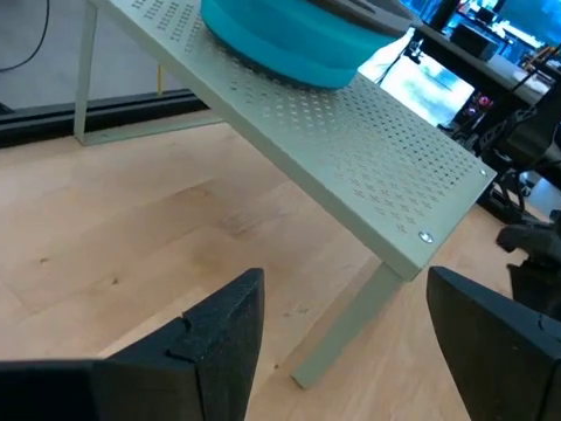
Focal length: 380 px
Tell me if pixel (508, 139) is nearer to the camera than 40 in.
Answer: yes
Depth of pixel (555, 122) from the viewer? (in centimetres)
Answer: Pixel (555, 122) sits about 56.6 cm away.
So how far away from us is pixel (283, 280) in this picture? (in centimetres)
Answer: The camera is 35.7 cm from pixel (283, 280).
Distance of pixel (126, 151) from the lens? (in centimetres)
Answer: About 40.7 cm.
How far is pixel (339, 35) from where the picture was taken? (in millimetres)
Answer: 251 mm from the camera.
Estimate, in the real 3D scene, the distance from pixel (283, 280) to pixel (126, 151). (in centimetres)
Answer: Around 21.3 cm.
